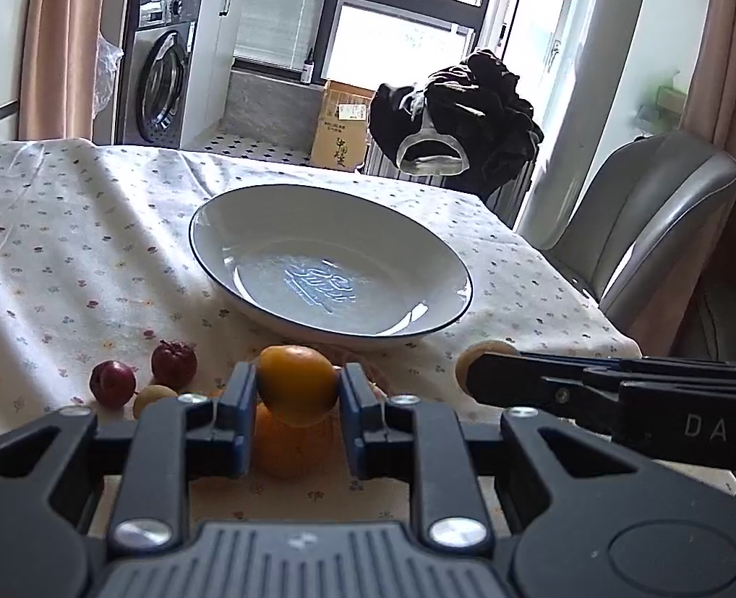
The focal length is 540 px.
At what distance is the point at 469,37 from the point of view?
258.0 centimetres

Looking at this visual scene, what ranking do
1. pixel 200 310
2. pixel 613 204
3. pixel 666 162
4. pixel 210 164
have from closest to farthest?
pixel 200 310
pixel 210 164
pixel 666 162
pixel 613 204

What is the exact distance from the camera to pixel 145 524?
61 millimetres

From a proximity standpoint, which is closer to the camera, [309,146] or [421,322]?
[421,322]

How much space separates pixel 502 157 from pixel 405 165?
0.247 metres

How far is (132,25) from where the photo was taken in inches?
55.44

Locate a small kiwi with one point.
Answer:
(152, 395)

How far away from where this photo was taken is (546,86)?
1510 millimetres

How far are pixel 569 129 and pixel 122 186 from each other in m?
1.198

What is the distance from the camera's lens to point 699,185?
36.27 inches

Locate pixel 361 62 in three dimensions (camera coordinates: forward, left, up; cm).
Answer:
(273.8, 1.2, 128.3)

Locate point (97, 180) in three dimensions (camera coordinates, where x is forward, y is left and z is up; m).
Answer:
(0.436, 0.245, 0.106)

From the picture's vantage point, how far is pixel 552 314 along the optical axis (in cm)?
46.5

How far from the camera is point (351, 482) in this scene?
26.1 centimetres

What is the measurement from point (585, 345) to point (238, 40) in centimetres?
278.9

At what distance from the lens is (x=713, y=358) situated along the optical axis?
1146 millimetres

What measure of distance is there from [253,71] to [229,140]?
0.409 meters

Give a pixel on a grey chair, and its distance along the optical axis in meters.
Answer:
[661, 215], 1.012 meters

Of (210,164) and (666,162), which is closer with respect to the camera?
(210,164)
